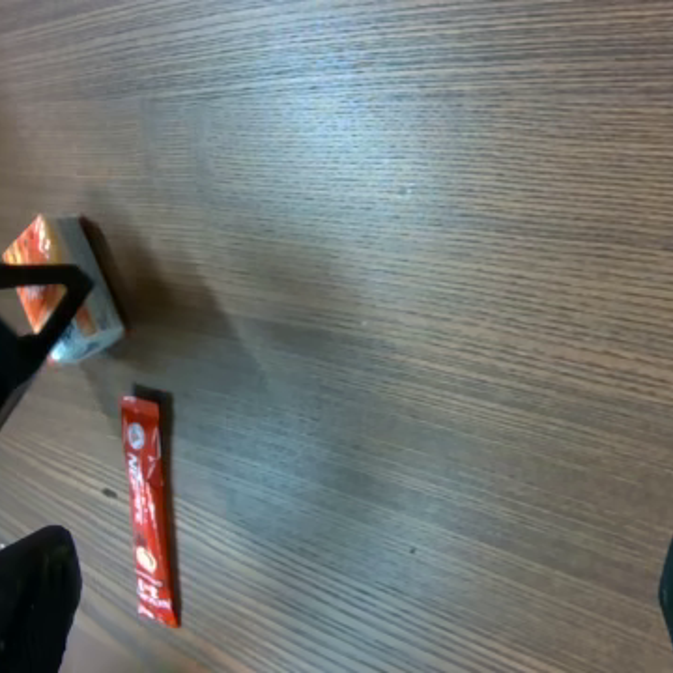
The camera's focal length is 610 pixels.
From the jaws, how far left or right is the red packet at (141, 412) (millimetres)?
left 132 millimetres
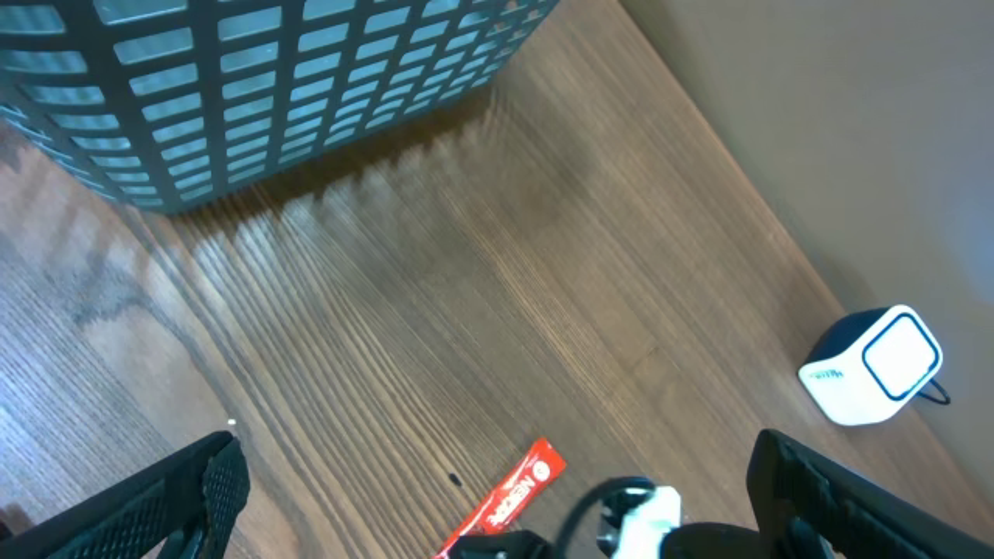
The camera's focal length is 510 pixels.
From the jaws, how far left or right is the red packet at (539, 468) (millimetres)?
right 35 millimetres
